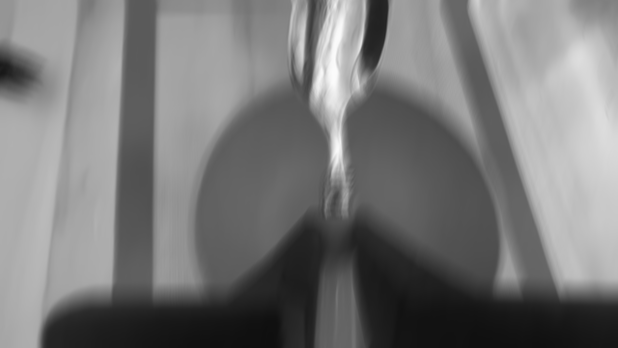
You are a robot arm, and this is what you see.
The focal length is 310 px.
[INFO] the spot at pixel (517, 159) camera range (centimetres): 23.9
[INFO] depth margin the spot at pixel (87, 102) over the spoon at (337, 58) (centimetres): 12.5
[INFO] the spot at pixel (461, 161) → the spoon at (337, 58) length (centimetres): 10.3
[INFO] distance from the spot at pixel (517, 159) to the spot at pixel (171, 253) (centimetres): 26.1
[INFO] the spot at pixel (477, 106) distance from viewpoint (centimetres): 24.9
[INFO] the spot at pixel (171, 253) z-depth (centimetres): 20.2
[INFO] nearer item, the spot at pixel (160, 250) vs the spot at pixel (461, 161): spot at pixel (461, 161)
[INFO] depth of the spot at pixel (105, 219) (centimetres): 20.5
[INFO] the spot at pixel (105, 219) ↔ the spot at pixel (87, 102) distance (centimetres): 8.9
